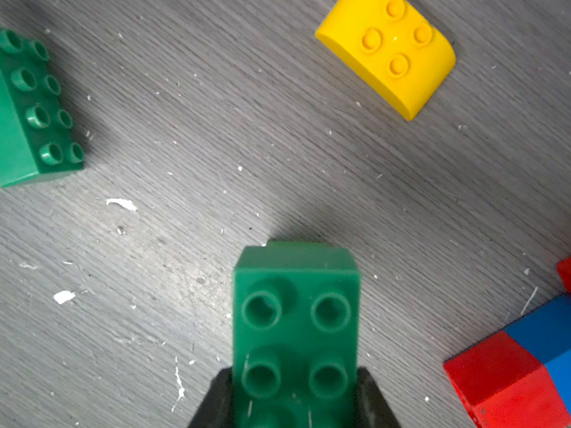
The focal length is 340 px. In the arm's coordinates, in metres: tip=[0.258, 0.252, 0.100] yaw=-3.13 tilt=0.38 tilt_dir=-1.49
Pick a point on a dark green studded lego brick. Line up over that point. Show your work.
Dark green studded lego brick: pixel (9, 85)
Where the gripper would land: (301, 384)
Error right in the image ≈ -0.127 m
Error up in the image ≈ 0.087 m
Image right, in the arm's axes = (cos(yaw), sin(yaw)) = (cos(-3.13), sin(-3.13)) = (-1.000, -0.012)
Image up, in the arm's axes = (-sin(yaw), cos(yaw)) = (0.012, -1.000)
Move = error right × image right + error up × image up = -0.127 × (-1.000, -0.012) + 0.087 × (0.012, -1.000) = (0.128, -0.085) m
Goal = tip + move = (0.258, 0.252) + (0.128, -0.085) = (0.386, 0.167) m
Distance to move = √(0.128² + (-0.085)²) = 0.154 m
Lined up to begin with (within 0.02 m)? 0.154 ≥ 0.02, so no
